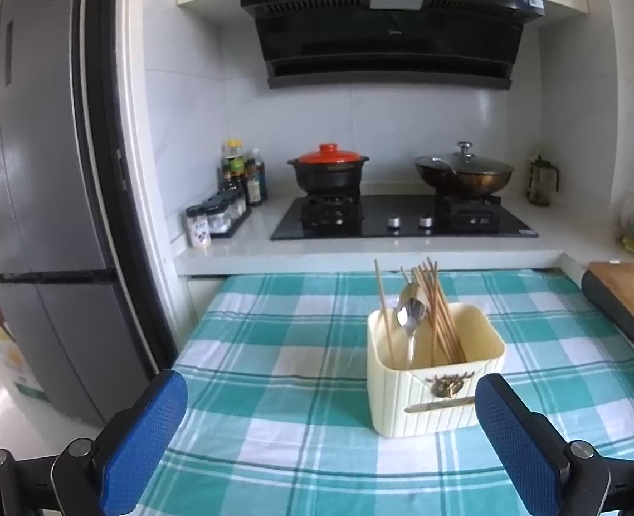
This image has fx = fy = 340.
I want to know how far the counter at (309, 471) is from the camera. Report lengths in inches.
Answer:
14.2 inches.
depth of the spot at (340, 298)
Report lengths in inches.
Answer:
28.6 inches.
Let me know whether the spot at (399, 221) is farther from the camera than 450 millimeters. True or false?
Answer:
True.
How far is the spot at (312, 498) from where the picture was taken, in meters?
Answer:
0.323 meters.
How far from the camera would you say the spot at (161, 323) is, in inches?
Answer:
33.7 inches.
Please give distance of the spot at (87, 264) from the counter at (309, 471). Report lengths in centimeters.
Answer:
83.4 centimeters.
